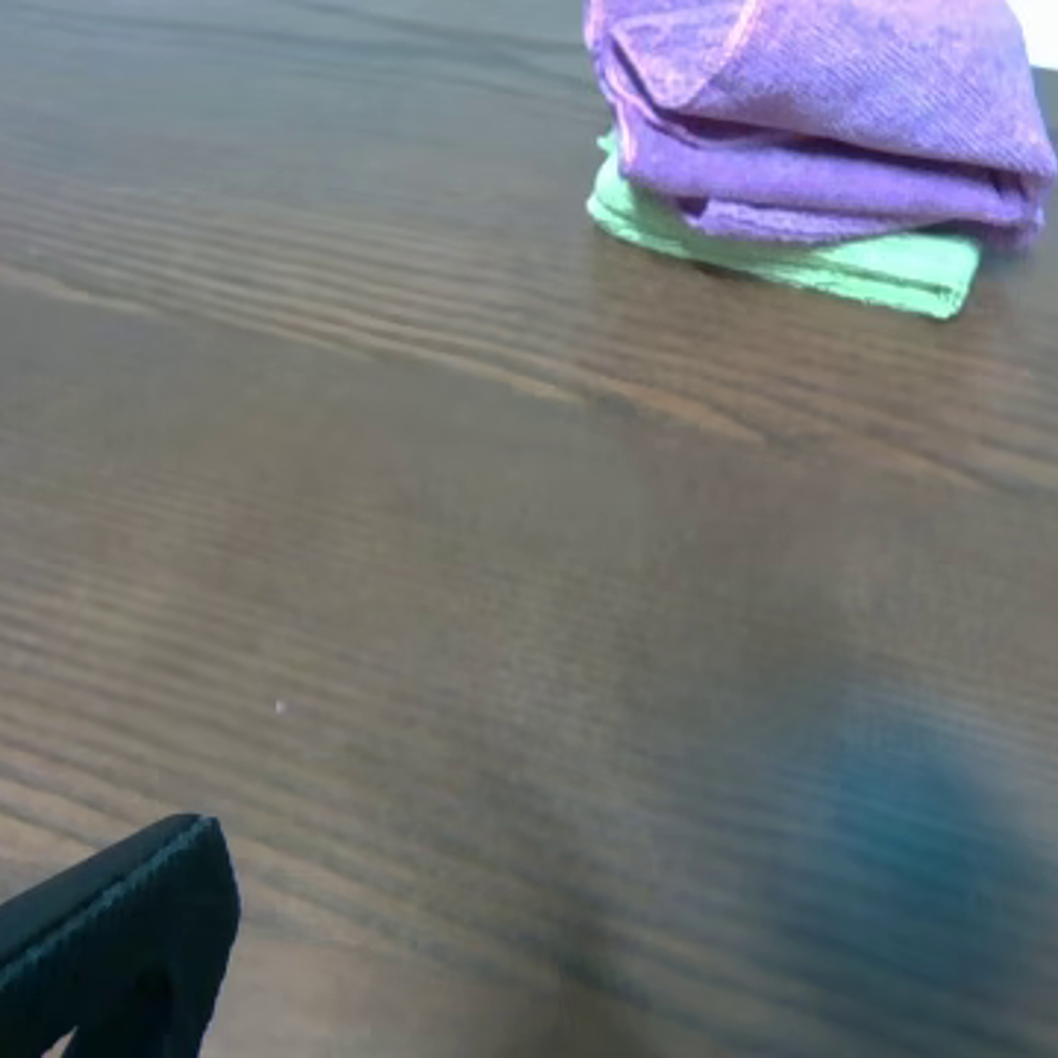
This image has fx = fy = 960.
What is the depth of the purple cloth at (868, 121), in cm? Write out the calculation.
Physical size ≈ 14.2 cm
Endpoints: (618, 121), (1041, 121)
Size in the image = 1041 - 618 = 423 px
Depth = focal length * physical size / size in the image = 960 * 14.2 / 423 = 32.2 cm
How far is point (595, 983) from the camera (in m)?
0.202
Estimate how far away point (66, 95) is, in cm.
44.1
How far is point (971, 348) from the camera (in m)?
0.355
